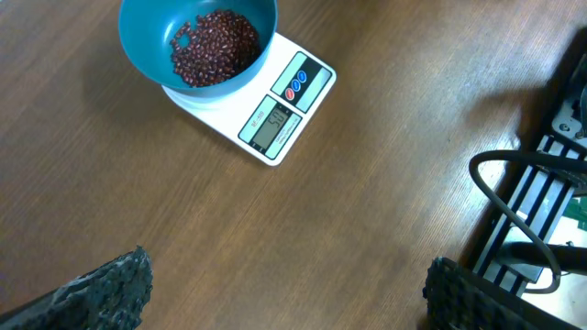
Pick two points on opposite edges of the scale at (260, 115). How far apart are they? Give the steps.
Actual size ≈ 15.4 cm
Opposite edges: (217, 131), (282, 35)
Apparent size = sqrt((282 - 217)^2 + (131 - 35)^2) = 116 px
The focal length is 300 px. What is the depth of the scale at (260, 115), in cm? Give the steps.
Depth = focal length * actual size / apparent size = 300 * 15.4 / 116 = 39.8 cm
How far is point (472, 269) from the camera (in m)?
0.346
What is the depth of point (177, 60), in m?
0.370
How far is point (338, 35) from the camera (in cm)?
42.1
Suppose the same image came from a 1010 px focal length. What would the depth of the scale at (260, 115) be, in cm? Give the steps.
Depth = focal length * actual size / apparent size = 1010 * 15.4 / 116 = 134.1 cm
